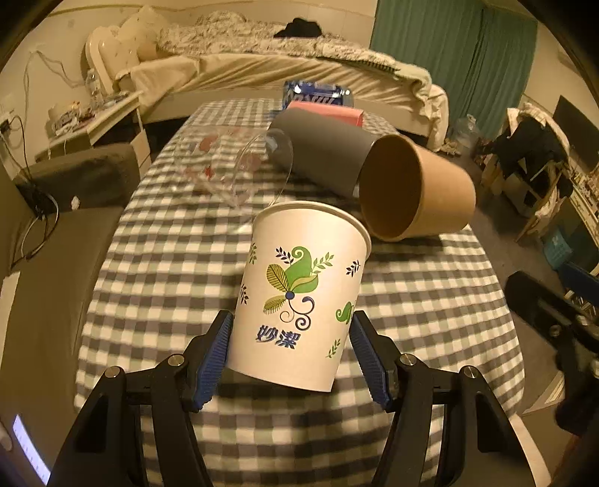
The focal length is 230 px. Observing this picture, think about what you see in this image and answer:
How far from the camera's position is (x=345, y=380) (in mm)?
125

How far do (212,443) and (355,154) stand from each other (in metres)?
0.229

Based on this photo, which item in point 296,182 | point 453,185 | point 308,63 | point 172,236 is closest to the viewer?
point 453,185

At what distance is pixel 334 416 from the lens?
0.364 feet

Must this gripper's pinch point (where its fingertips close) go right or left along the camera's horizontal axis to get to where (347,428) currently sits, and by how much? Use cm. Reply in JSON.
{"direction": "right", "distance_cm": 3.4}

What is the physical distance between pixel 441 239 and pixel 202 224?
0.238 meters

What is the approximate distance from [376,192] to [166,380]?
0.212 metres

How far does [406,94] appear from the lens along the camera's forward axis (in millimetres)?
958

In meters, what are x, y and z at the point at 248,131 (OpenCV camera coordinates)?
(-0.034, -0.099, 0.162)

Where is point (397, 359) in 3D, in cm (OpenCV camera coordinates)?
(4.2, 4.0, 7.7)

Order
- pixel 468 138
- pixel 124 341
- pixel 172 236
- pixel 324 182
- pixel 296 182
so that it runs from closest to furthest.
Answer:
pixel 124 341 < pixel 172 236 < pixel 324 182 < pixel 296 182 < pixel 468 138

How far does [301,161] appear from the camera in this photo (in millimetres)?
201

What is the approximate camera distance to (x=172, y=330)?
0.131 m

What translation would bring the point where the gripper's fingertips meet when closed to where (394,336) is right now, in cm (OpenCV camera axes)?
(7.3, 2.1, 1.4)

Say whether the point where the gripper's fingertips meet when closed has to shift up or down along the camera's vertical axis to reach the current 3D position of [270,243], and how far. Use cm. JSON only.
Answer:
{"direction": "up", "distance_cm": 4.1}

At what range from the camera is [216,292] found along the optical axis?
0.152 meters

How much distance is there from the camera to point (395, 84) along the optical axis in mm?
920

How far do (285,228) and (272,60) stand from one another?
120.0 cm

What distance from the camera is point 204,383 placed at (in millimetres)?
71

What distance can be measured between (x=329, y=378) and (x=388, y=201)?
0.163m

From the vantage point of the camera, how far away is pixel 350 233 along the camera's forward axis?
10.8 centimetres

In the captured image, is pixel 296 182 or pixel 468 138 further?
pixel 468 138

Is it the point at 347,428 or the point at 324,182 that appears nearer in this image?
the point at 347,428

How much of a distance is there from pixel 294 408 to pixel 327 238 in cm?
9.8

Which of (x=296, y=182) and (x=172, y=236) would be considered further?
(x=296, y=182)

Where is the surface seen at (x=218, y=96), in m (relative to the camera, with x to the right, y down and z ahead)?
(-0.374, -0.822, 0.928)

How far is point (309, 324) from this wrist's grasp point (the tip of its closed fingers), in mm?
41
